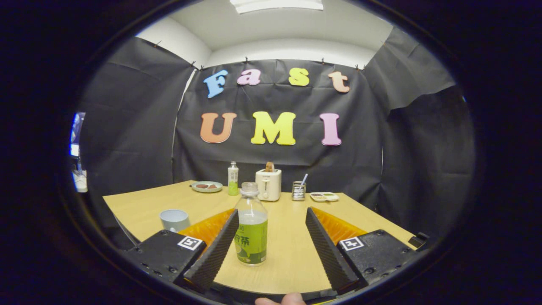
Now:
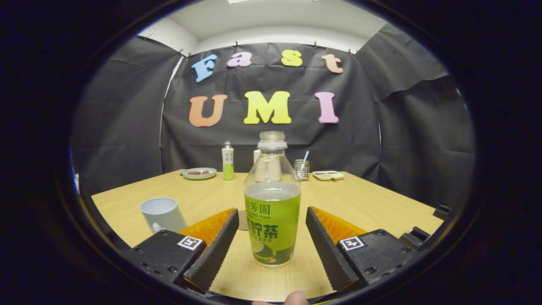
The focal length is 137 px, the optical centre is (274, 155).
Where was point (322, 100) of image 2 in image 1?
[326, 122]
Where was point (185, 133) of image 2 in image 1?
[196, 147]
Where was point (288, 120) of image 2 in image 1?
[293, 141]
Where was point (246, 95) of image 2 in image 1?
[254, 115]
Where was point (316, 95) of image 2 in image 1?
[320, 116]
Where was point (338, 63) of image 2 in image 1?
[344, 81]
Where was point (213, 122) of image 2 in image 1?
[222, 139]
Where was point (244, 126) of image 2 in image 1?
[250, 145]
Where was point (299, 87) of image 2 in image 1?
[304, 107]
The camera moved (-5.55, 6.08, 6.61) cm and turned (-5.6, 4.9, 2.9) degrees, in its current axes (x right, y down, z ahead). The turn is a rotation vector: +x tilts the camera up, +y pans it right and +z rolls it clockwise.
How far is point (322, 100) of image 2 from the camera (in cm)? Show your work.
Same point in image 1: (326, 122)
Lens distortion: too large to triangulate
Depth by eye ≈ 88.4 cm
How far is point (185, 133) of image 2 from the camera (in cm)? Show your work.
Same point in image 1: (196, 147)
Lens distortion: too large to triangulate
Depth by eye ≈ 88.9 cm
